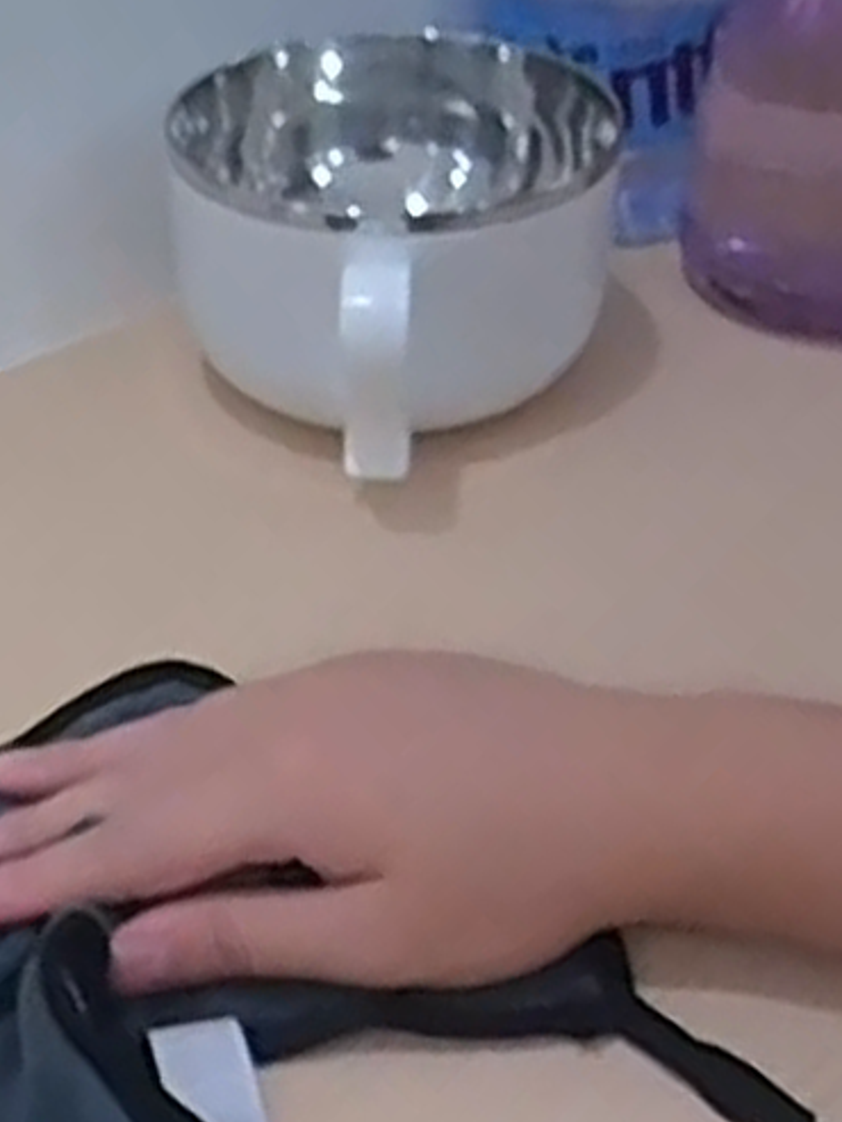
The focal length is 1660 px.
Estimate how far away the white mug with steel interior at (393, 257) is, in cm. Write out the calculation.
Opposite edges: (169, 236), (614, 236)
Real span ≈ 15.3 cm
Span in pixels = 614 - 169 = 445 px
Distance from the camera = focal length · real span / span in pixels = 1660 · 15.3 / 445 = 57.1 cm
